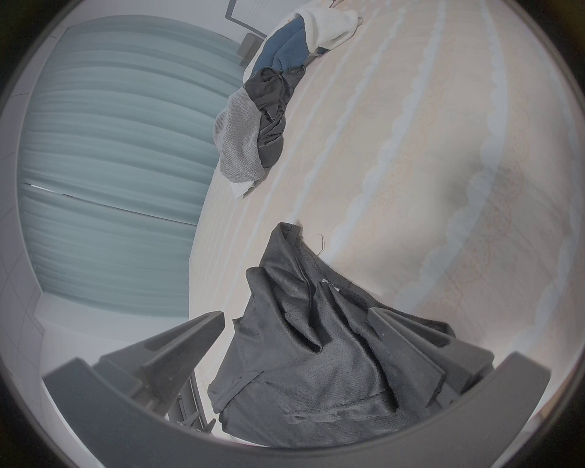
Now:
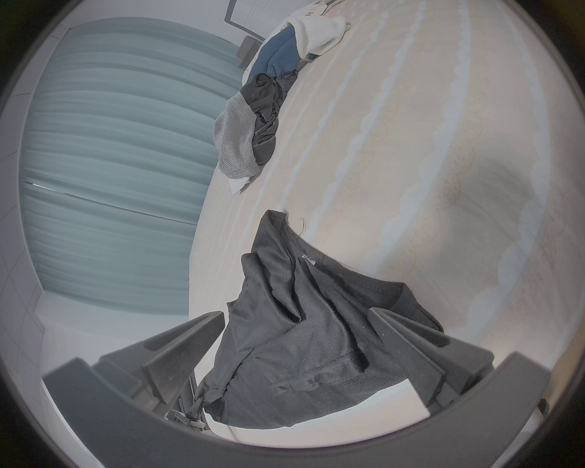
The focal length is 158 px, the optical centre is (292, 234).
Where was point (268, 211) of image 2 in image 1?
[280, 224]
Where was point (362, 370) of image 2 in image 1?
[393, 411]
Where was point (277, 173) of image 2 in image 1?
[287, 178]
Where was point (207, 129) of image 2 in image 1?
[207, 128]
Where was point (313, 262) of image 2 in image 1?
[337, 289]
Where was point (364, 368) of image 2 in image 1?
[395, 409]
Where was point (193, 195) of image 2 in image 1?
[193, 195]
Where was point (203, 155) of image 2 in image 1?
[202, 155]
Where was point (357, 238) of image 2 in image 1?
[393, 267]
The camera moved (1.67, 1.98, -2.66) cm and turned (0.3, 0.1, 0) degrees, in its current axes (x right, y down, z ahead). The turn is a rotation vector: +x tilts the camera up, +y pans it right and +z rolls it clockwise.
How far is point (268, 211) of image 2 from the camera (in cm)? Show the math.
Match in image 1: (280, 224)
Lens distortion: small
Corrected for the turn = (280, 224) rotated by (-0.3, -0.1, 0) degrees = (280, 225)
Shift in y = 225 - 211 = 14 px
Pixels from centre = 225 - 234 = -9 px
Depth = (focal length * move down - pixels from centre * move ahead) / shift = (158 * 1.98 - (-9) * (-2.66)) / 14 = (312.84 - 23.94) / 14 = 288.9 / 14 = 20.6 cm
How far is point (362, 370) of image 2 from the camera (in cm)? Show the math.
Match in image 1: (393, 411)
Lens distortion: too large to triangulate
Depth by eye ~ 8.6 cm
